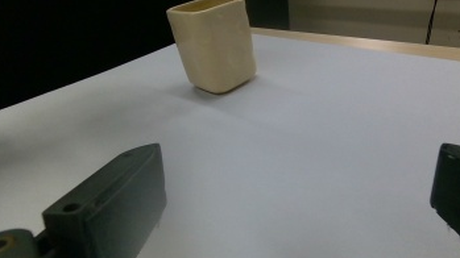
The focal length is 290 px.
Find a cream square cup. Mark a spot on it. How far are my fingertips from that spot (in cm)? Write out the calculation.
Where the fingertips would meet: at (295, 151), depth: about 11.2 cm
Cream square cup: at (210, 23), depth: about 33.4 cm
Forward = object depth - fingertip depth = 33.4 - 11.2 = 22.2 cm
Right of the fingertips: about -8.2 cm
Down from the fingertips: about -13.8 cm
Total distance = sqrt(forward^2 + right^2 + down^2) = sqrt(22.2^2 + (-8.2)^2 + (-13.8)^2) = 27.4 cm
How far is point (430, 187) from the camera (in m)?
0.211
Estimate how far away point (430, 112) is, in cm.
28.7
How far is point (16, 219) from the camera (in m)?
0.251
